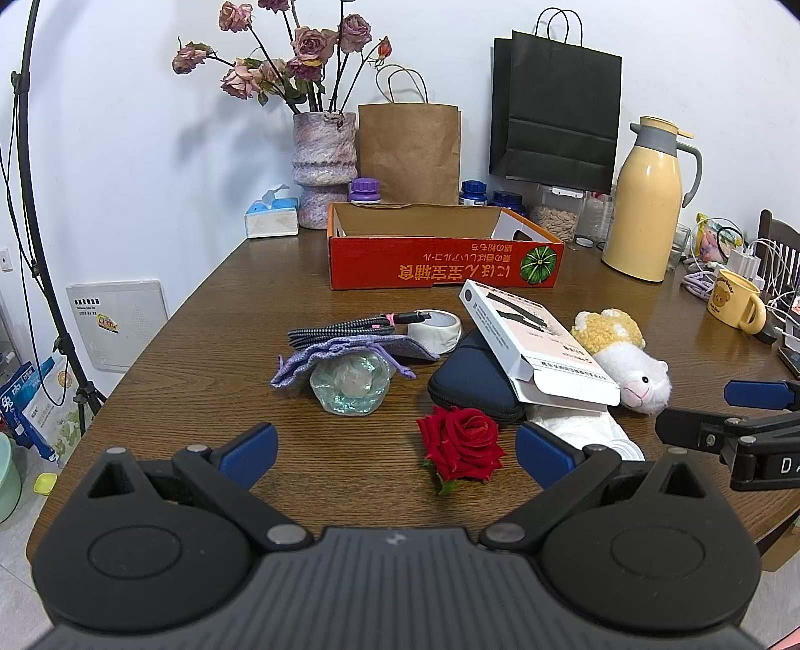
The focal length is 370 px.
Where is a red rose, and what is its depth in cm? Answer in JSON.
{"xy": [461, 443], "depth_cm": 21.9}
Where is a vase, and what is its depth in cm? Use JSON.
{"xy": [324, 168], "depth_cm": 64.3}
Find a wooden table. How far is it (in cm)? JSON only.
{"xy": [240, 300], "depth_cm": 44.5}
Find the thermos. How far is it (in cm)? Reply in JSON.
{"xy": [648, 200], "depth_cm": 52.8}
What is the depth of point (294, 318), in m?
0.407
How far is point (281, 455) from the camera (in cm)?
24.2
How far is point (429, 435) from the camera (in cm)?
23.2
